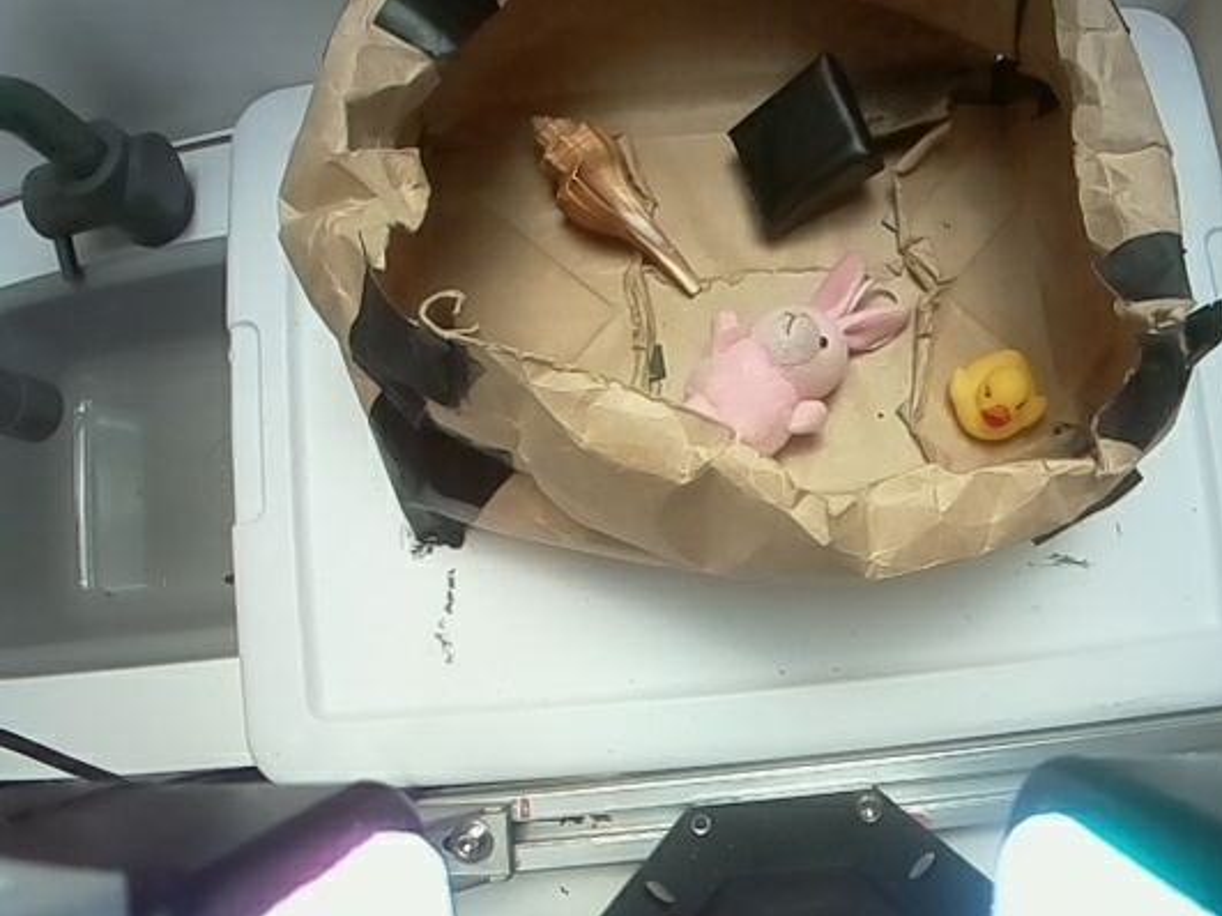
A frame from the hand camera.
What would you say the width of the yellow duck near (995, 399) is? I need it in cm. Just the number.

3.0

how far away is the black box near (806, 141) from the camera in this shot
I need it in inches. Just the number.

10.8

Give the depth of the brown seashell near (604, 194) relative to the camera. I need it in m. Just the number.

0.287

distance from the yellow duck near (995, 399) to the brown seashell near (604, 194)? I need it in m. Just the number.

0.167

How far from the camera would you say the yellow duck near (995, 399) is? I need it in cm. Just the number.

27.5

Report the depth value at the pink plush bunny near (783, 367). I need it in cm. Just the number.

27.1

